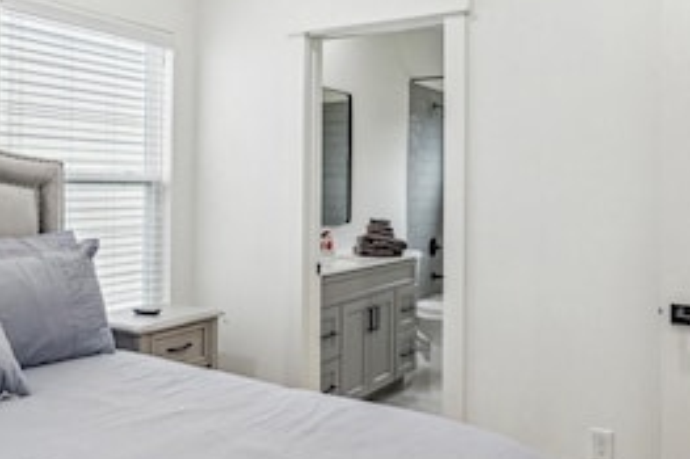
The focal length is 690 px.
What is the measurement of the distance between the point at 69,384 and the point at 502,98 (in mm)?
1870

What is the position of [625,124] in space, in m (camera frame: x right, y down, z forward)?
(1.05, -0.40, 2.48)

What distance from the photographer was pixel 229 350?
3654 mm

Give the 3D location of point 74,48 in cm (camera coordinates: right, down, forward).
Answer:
(-120, -83, 317)

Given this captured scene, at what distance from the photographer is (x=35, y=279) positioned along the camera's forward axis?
241 cm

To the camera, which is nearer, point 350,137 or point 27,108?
point 27,108

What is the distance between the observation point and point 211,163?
3694mm

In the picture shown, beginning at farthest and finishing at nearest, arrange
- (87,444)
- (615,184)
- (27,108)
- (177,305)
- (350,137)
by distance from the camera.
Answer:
(350,137)
(177,305)
(27,108)
(615,184)
(87,444)

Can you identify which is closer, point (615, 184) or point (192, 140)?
point (615, 184)

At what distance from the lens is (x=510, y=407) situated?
9.17ft

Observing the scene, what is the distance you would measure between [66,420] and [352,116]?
3.55m

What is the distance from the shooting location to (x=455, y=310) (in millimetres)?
2889

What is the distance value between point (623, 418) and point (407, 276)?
2319 millimetres

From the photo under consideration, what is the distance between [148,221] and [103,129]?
0.52 m

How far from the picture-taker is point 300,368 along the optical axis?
343cm

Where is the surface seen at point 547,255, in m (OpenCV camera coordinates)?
(0.81, 0.10, 2.68)

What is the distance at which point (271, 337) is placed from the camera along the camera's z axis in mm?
3505

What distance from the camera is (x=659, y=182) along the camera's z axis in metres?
2.40

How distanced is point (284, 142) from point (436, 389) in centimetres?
220

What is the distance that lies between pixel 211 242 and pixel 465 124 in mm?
1571

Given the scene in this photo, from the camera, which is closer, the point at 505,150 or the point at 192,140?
the point at 505,150

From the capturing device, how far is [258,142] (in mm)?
3505

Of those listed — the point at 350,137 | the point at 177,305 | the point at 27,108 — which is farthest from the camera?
the point at 350,137
